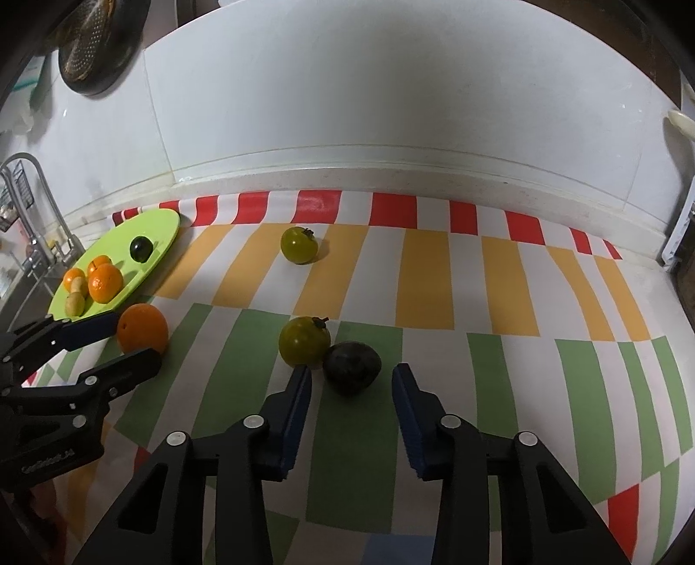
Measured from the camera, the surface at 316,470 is ten centimetres away.
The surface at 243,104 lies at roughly twenty centimetres from the camera.
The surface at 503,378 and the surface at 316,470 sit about eleven centimetres from each other.
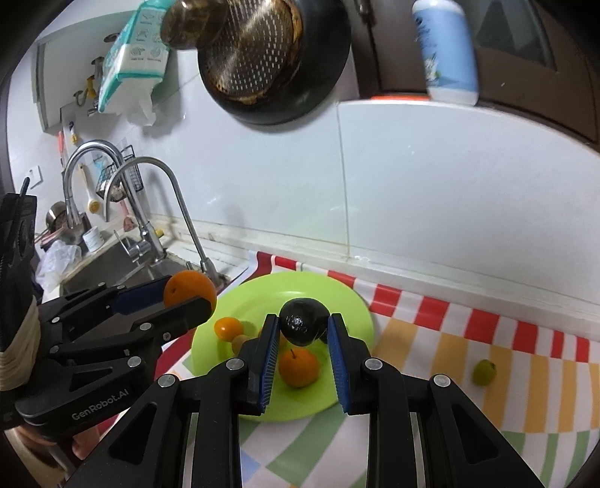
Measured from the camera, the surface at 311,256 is thirty-four centimetres away.
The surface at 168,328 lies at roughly eleven centimetres from the camera.
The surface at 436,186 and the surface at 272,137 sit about twenty-one centimetres from each other.
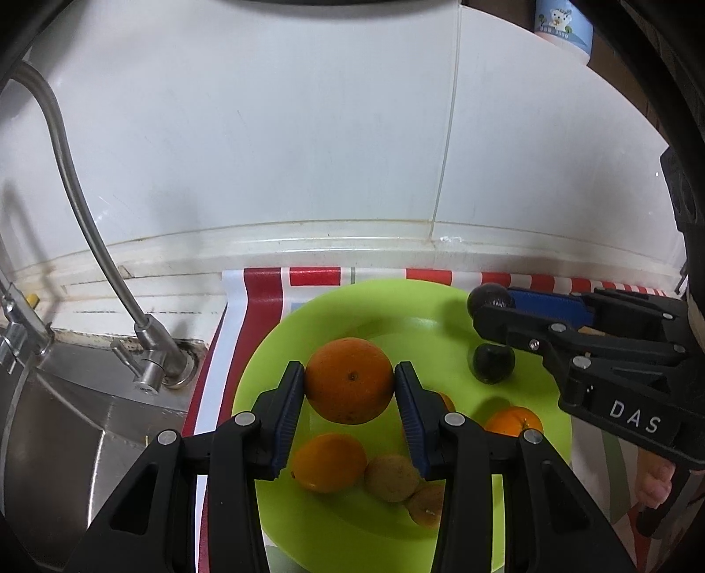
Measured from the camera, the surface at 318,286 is twenty-two centimetres away.
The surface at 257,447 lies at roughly seven centimetres from the camera.
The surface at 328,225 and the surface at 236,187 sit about eight centimetres from each other.
